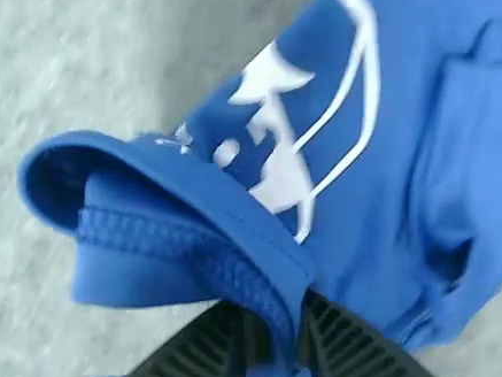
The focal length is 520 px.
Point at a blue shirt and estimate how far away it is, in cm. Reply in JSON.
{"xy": [495, 130], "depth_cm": 21.2}
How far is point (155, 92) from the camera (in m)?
0.239
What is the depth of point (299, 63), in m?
0.223
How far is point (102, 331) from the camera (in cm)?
24.7
